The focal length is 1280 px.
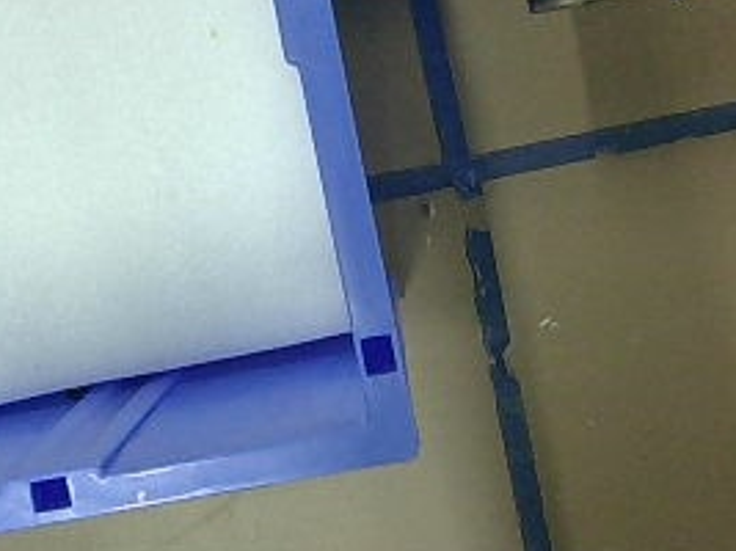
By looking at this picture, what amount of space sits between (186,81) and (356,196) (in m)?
0.12

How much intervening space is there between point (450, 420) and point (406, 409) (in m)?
0.14

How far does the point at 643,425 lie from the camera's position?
0.47 meters

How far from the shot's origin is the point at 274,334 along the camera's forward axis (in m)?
0.44

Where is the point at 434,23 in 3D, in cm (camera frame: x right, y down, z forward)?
(2.4, -9.1, 45.9)

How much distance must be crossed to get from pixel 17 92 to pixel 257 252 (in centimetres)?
9.9

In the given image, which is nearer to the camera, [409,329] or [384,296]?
[384,296]

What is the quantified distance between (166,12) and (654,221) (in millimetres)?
189

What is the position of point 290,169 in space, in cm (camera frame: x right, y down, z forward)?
(-2.6, -3.6, 43.4)

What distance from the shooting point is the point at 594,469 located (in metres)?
0.48

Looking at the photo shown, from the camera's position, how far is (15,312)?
1.436 feet

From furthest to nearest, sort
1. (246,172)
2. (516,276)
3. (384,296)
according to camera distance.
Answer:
(516,276) > (246,172) > (384,296)

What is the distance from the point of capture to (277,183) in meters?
0.43

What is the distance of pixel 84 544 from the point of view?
0.49m

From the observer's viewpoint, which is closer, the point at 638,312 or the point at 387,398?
the point at 387,398

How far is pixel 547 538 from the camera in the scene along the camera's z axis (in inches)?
18.92

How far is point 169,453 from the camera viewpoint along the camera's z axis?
35.4cm

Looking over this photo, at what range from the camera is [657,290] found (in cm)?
46.9

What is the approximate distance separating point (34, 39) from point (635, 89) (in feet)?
0.70

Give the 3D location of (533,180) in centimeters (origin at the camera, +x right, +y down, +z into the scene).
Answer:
(5.9, -3.5, 46.5)

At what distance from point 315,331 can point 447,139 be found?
0.09m

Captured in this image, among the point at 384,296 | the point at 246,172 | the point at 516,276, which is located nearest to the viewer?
the point at 384,296

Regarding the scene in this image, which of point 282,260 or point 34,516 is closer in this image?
point 34,516
